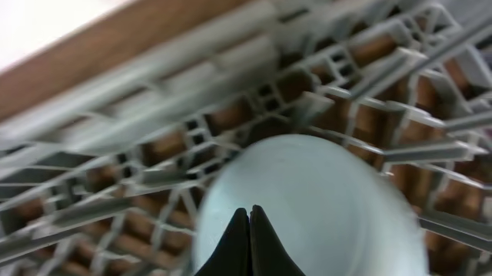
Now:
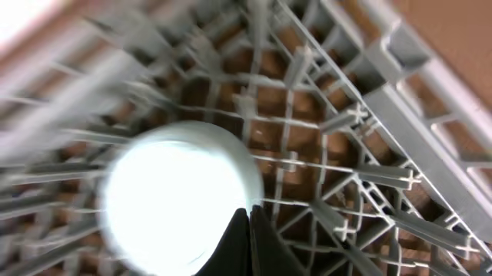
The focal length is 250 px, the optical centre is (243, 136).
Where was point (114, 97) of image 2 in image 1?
[234, 97]
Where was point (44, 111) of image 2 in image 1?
[162, 102]
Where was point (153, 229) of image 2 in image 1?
out of view
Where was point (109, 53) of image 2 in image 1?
[264, 44]
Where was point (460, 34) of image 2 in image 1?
out of view
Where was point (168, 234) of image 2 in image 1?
out of view
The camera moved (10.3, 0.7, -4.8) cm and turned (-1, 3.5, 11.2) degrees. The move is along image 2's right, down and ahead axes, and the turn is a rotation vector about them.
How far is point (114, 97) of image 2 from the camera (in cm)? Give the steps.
Match in image 1: (234, 97)
Lens distortion: small
Corrected for the turn = (234, 97) rotated by (1, -3.5, -11.2) degrees = (211, 96)
Parallax in x = 211 - 114 = 97 px
Pixels from centre = 211 - 243 = -32 px
Depth = (focal length * move right - pixels from centre * move ahead) / parallax = (250 * 10.3 - (-32) * (-4.8)) / 97 = (2575 - 153.6) / 97 = 2421.4 / 97 = 25.0 cm
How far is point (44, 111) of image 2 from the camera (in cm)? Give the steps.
Match in image 1: (162, 102)
Lens distortion: small
Corrected for the turn = (162, 102) rotated by (1, -3.5, -11.2) degrees = (139, 115)
Parallax in x = 139 - 44 = 95 px
Pixels from centre = 139 - 243 = -104 px
Depth = (focal length * move right - pixels from centre * move ahead) / parallax = (250 * 10.3 - (-104) * (-4.8)) / 95 = (2575 - 499.2) / 95 = 2075.8 / 95 = 21.9 cm
